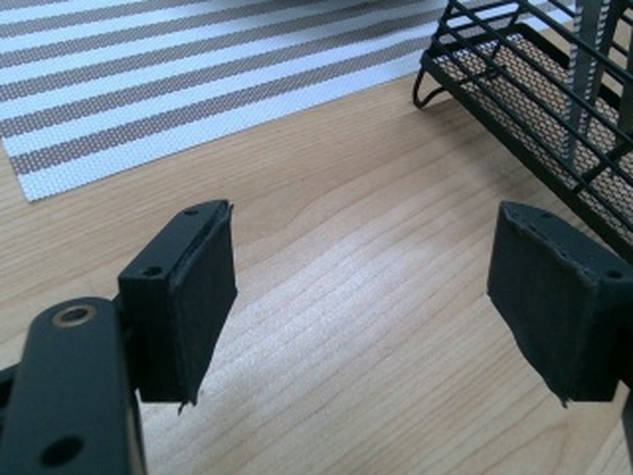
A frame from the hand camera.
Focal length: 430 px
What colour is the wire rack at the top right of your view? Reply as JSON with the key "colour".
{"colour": "black"}
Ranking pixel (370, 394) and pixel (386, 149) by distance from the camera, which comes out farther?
pixel (386, 149)
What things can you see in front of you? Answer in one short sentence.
I can see a striped placemat and a black wire rack on a wooden surface, with my gripper's fingers at the edges.
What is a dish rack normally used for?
A dish rack is normally used for holding washed dishes while they drain and dry.
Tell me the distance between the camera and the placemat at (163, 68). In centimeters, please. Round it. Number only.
22
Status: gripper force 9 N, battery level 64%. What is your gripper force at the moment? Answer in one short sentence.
My gripper force is 9 N.
